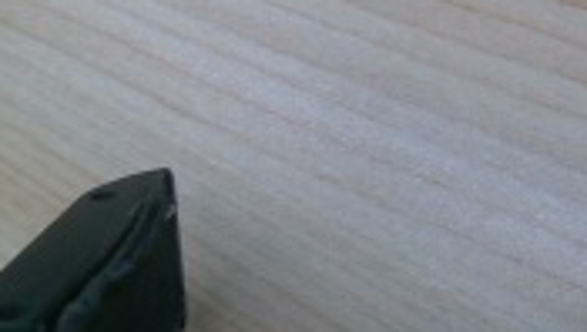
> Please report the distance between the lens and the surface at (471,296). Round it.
Around 10 centimeters
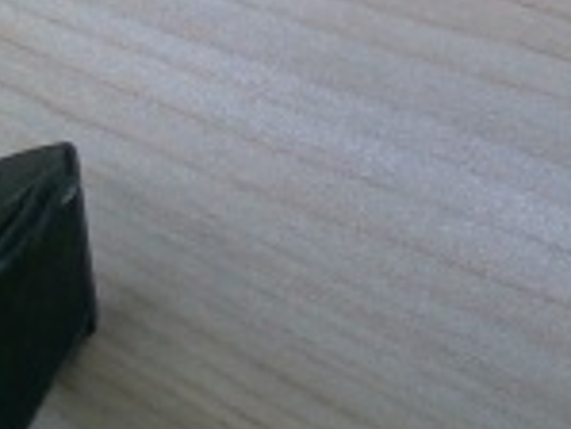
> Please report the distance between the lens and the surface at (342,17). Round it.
Around 12 centimeters
